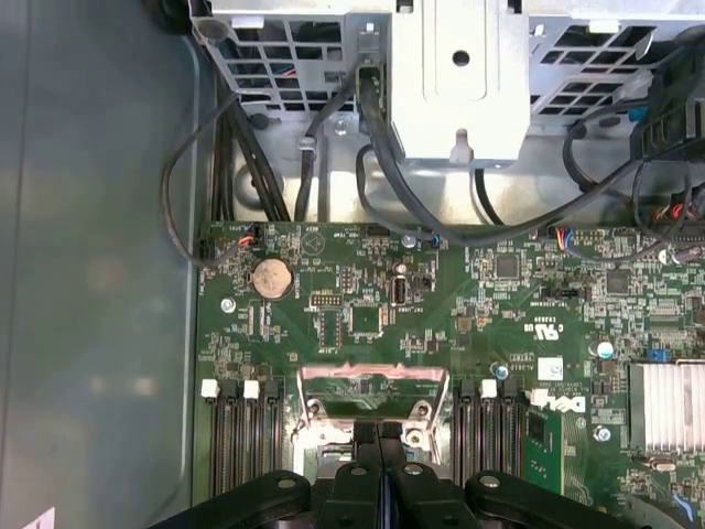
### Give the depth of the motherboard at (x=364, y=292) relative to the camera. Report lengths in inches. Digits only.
9.0

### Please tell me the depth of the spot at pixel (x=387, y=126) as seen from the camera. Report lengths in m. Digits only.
0.159

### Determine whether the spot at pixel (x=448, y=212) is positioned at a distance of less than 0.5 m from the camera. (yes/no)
Yes

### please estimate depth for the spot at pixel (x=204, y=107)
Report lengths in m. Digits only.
0.230

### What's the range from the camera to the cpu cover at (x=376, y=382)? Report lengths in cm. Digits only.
22.6

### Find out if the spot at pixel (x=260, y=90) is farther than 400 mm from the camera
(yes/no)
No

